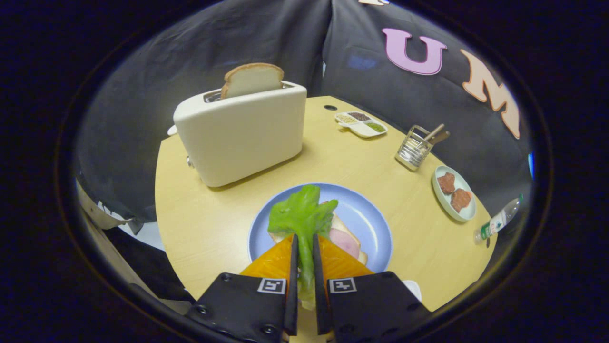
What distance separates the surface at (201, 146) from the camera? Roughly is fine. Roughly 172 mm
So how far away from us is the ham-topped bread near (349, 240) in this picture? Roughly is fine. Roughly 192 mm
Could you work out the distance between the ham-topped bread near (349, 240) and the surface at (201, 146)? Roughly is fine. Roughly 250 mm
